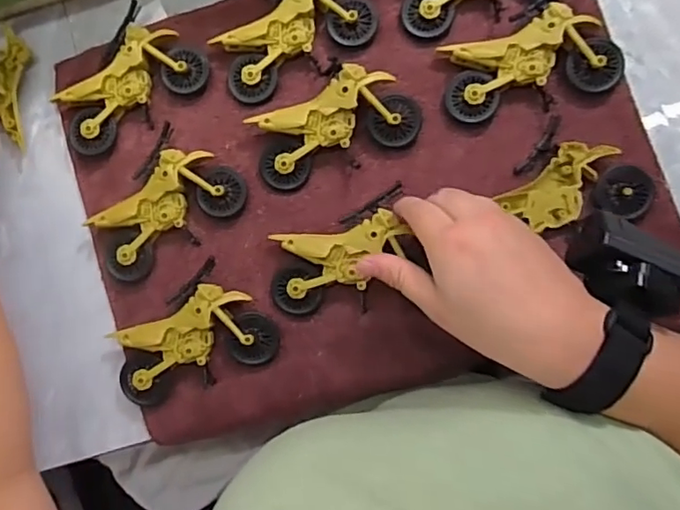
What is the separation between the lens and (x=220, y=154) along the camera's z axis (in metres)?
0.426

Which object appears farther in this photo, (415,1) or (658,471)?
(415,1)

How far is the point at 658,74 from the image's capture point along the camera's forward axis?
0.431m

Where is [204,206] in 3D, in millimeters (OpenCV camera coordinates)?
(-101, -36, 416)

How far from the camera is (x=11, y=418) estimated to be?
13.43 inches

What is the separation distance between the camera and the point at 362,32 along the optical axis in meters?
0.426

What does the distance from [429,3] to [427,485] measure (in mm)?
322

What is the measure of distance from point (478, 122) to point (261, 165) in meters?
0.158

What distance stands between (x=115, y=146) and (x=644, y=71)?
1.282 ft

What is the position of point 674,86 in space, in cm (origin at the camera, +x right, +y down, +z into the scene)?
(23.3, -11.8, 42.9)

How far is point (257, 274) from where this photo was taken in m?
0.419

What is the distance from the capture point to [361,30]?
426 mm

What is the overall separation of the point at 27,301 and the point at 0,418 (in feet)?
0.405

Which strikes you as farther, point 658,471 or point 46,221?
point 46,221

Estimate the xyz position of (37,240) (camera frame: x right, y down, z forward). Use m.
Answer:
(-0.240, -0.012, 0.431)

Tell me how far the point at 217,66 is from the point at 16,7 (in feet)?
0.566

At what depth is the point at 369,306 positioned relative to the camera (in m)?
0.417

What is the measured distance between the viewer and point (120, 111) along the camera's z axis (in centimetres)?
42.2

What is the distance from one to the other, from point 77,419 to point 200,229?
17.6cm

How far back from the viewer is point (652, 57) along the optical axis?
43.4cm

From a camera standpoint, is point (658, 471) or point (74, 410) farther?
point (74, 410)
